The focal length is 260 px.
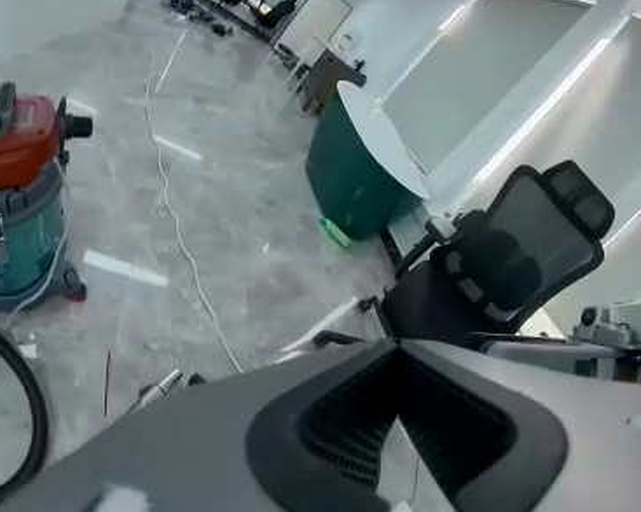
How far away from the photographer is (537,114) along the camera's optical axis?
116.8cm

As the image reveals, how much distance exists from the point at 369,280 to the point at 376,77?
266.4 cm

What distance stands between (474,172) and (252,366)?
5.413 ft

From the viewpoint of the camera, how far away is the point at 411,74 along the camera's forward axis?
91.71 inches

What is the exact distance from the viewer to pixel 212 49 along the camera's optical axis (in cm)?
247.9

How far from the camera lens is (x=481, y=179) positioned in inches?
59.67

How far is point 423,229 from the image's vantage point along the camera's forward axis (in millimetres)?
1625

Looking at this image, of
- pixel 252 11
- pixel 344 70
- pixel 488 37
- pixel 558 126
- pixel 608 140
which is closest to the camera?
pixel 608 140

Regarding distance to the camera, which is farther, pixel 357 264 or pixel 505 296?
pixel 357 264

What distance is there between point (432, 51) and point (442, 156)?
1.437 metres

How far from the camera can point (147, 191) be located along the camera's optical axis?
0.997 meters

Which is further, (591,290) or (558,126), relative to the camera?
(558,126)

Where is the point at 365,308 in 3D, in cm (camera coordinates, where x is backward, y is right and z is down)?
(-128.5, 21.5, 26.0)

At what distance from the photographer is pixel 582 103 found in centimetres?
91.8

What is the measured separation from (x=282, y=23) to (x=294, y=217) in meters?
5.777

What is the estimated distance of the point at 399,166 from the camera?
148.3cm

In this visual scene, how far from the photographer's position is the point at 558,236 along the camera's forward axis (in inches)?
29.87

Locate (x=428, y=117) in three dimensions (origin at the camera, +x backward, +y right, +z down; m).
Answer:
(-2.017, 0.935, -1.247)

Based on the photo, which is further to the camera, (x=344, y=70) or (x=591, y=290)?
(x=344, y=70)

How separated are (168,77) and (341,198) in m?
1.528

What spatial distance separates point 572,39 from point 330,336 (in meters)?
2.331

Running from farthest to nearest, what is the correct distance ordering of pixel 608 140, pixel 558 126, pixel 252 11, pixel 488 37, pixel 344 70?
pixel 252 11 → pixel 344 70 → pixel 488 37 → pixel 558 126 → pixel 608 140

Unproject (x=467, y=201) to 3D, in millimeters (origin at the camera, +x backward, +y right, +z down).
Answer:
(-1594, 1001, -362)
